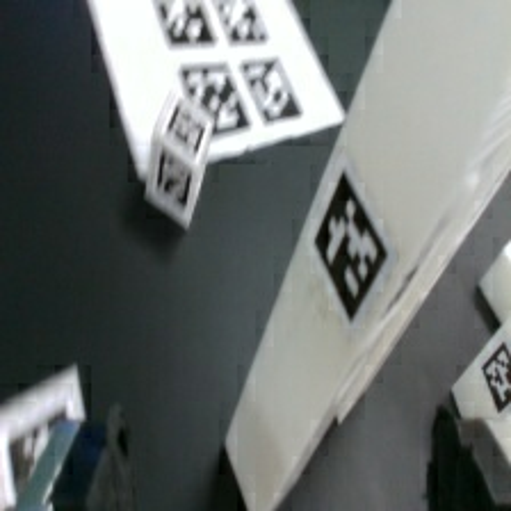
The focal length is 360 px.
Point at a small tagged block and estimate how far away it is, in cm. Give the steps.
Location: (181, 138)
Opposite edges: (153, 154), (204, 167)
Size in the image = sqrt((204 - 153)^2 + (167 - 154)^2) = 53 px
Physical size ≈ 3.1 cm
Depth = focal length * physical size / size in the image = 360 * 3.1 / 53 = 21.1 cm
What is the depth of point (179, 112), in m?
0.23
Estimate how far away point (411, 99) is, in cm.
9.2
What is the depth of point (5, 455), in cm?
12.9
